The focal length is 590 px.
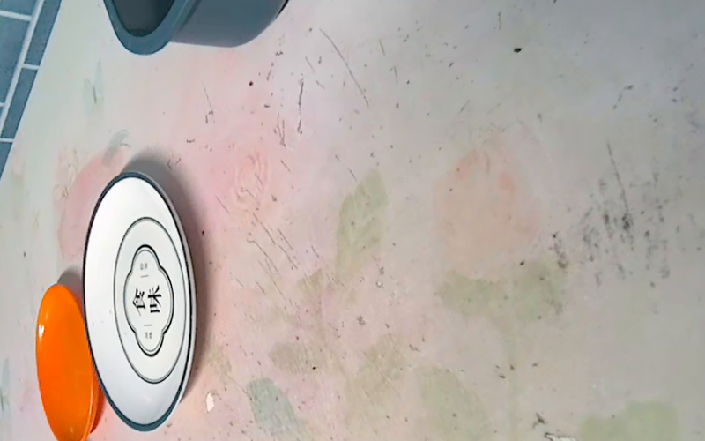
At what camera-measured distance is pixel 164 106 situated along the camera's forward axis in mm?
425

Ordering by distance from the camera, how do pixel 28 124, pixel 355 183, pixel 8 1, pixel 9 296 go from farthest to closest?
pixel 9 296
pixel 28 124
pixel 8 1
pixel 355 183

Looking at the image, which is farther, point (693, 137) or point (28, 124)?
point (28, 124)

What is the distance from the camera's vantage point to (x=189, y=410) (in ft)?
1.308

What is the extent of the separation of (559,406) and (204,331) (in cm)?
23.2

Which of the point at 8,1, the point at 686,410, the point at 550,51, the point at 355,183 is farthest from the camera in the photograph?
the point at 8,1

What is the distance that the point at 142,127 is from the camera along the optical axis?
44.5 cm

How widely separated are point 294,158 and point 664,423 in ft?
0.648

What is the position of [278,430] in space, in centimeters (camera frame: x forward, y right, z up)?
(33.3, -4.3, -11.4)

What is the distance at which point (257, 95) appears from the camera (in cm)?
35.2

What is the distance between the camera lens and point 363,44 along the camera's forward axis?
0.299 metres

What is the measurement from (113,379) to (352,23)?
318 mm

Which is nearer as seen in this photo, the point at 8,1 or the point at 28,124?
the point at 8,1

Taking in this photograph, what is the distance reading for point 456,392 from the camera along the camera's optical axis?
259 millimetres

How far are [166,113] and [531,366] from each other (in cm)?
29.7

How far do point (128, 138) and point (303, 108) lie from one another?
0.205 m

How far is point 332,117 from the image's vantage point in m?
0.311

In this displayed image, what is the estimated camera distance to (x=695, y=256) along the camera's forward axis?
0.209m

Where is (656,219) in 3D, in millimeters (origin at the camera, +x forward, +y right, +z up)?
(216, 91, -2)

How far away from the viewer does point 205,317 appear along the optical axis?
1.262 ft

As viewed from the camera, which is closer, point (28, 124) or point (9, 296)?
point (28, 124)

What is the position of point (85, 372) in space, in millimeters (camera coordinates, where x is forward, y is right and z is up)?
(511, -251, -134)

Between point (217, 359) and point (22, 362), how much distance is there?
433mm
